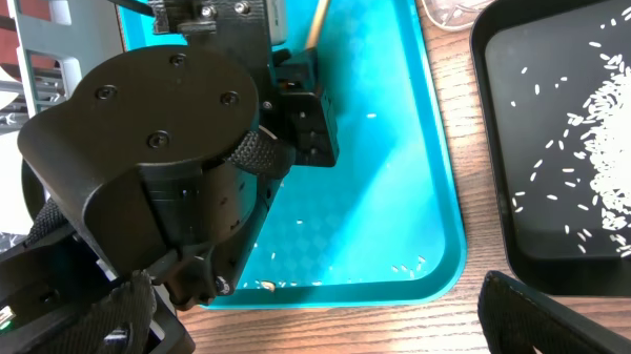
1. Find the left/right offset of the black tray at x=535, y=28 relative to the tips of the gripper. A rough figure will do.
6 in right.
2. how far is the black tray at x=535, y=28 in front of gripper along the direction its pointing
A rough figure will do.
About 7 in.
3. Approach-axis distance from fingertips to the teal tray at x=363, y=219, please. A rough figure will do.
About 7 in.
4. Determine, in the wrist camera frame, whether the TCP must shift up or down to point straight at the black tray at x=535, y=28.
Up.
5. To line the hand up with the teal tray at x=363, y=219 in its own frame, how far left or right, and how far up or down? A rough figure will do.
2 in right, 4 in down.
